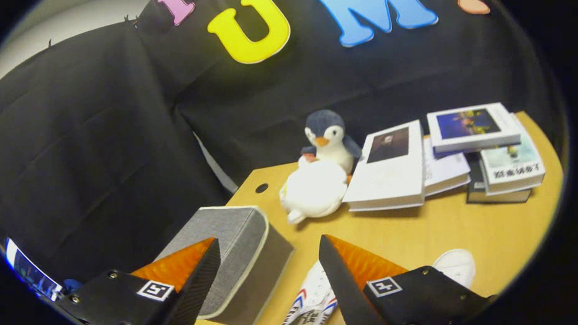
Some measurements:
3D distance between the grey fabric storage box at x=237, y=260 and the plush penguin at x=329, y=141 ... 34.5 centimeters
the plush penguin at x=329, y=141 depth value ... 46.9 centimeters
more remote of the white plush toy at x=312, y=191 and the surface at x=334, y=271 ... The white plush toy at x=312, y=191
